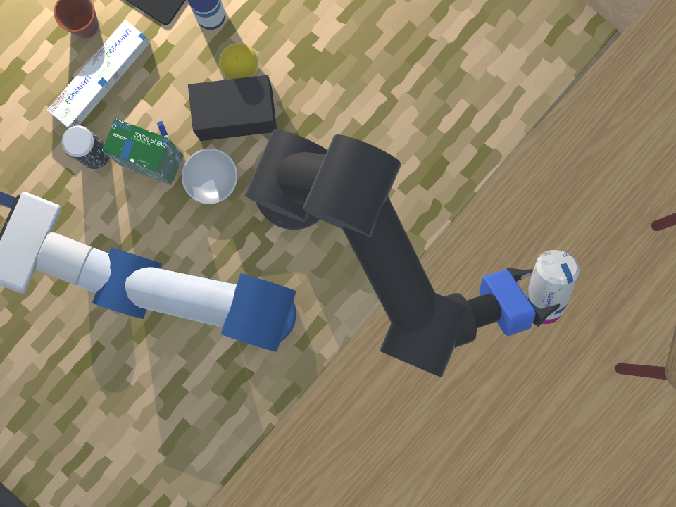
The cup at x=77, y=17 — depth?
6 feet.
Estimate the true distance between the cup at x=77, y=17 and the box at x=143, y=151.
1 foot.
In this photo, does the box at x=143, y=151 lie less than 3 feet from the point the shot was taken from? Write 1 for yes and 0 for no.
0
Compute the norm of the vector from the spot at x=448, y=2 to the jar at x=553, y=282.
2 feet.
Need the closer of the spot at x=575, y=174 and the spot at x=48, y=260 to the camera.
The spot at x=48, y=260.
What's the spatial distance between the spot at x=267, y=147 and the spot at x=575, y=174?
4 feet.
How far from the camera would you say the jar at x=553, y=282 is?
6 feet.
